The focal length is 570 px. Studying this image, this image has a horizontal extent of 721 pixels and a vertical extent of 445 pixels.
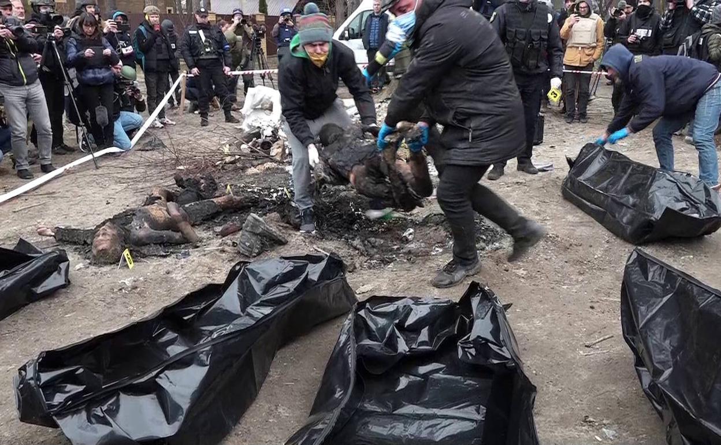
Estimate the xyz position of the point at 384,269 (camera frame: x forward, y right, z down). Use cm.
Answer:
(390, 17, 32)

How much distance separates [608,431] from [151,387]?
1859 millimetres

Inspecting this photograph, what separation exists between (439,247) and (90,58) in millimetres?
5208

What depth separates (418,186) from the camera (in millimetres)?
3980

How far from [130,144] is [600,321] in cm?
665

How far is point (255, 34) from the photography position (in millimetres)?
13258

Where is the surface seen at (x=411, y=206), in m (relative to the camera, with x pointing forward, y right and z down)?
(4.19, 0.37, -0.12)

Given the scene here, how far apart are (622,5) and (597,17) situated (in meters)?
1.18

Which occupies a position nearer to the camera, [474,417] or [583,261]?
[474,417]

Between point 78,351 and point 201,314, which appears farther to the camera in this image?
point 201,314

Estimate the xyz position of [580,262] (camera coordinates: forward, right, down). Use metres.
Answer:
(3.93, 1.53, 0.27)

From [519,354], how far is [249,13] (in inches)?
969

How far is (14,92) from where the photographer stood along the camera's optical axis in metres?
5.98

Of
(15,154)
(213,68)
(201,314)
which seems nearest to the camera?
(201,314)

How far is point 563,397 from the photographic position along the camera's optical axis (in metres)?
2.58

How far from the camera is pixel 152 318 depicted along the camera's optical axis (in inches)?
104

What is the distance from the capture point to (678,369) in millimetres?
2121

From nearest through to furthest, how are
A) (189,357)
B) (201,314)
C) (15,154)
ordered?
(189,357), (201,314), (15,154)

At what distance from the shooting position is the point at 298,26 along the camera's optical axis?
4.03 metres

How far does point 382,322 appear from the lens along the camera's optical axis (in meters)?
2.61

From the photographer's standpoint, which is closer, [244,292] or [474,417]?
[474,417]

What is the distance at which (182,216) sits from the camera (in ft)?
14.4

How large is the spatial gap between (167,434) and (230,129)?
7.34m
